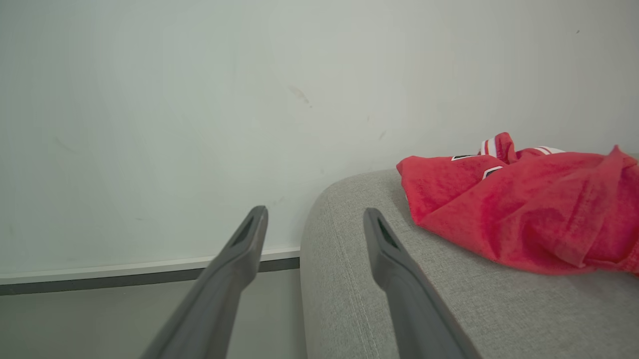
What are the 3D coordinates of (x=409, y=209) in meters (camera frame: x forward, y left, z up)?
(0.245, -0.094, -0.011)

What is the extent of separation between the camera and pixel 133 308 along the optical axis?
1.758ft

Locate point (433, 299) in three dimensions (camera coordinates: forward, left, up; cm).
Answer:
(6.3, -3.1, -2.7)

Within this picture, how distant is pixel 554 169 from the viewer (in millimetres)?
190

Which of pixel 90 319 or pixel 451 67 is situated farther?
pixel 90 319

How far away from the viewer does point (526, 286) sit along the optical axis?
171 millimetres

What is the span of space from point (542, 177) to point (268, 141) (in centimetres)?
39.6

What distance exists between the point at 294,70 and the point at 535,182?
36.1cm

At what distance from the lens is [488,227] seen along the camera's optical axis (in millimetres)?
193

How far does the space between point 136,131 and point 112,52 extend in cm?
12.2

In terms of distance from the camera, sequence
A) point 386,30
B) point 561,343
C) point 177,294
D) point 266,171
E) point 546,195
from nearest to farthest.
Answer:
point 561,343
point 546,195
point 386,30
point 266,171
point 177,294

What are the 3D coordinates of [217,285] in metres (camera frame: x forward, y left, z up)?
(0.068, 0.028, -0.025)

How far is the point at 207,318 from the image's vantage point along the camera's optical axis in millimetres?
59

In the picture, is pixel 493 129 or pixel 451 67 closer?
pixel 451 67

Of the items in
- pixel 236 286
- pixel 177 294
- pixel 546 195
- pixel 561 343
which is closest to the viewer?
pixel 236 286

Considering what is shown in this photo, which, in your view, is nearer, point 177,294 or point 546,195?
point 546,195

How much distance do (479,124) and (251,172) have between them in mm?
484

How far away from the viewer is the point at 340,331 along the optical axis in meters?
0.199

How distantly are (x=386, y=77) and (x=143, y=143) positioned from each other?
449 millimetres

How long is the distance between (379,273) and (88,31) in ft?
1.674

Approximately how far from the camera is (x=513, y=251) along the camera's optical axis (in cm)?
18.0

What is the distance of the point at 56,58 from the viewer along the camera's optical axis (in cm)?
33.9

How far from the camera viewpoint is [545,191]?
169mm
